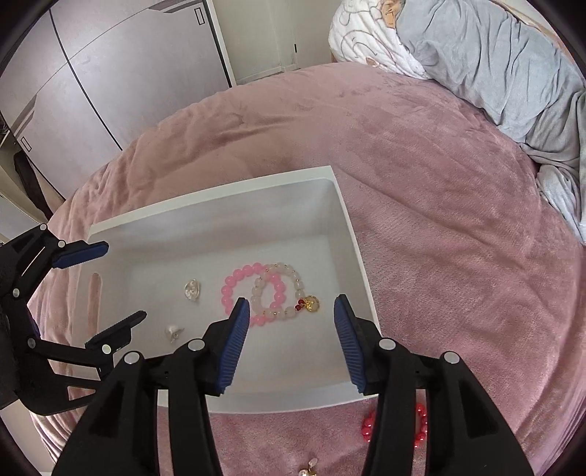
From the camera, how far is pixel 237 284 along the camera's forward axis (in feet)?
0.818

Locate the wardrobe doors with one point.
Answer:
(120,73)

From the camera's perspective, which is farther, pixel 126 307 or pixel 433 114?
pixel 433 114

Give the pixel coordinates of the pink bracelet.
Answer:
(238, 289)

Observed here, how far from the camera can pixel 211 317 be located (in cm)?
23.5

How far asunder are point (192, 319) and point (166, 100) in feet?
5.057

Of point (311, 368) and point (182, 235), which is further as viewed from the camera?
point (182, 235)

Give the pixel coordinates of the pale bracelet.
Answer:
[278,293]

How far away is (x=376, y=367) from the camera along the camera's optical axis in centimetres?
6.8

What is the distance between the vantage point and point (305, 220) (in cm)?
23.5

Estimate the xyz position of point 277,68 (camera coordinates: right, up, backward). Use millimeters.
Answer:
(-165, 1837, -1840)

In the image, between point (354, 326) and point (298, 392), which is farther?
point (298, 392)

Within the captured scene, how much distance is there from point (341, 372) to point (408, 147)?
36.8 cm

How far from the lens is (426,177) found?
0.988 ft

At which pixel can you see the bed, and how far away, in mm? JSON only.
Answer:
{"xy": [440, 227], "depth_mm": 252}

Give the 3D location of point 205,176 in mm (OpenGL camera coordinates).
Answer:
(-139, 106, -327)

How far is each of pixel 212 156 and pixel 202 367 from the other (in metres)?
0.359

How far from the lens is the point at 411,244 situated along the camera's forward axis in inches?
9.78

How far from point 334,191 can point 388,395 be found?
0.158 m

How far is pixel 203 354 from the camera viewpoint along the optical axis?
2.80 inches

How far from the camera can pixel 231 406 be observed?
0.358ft
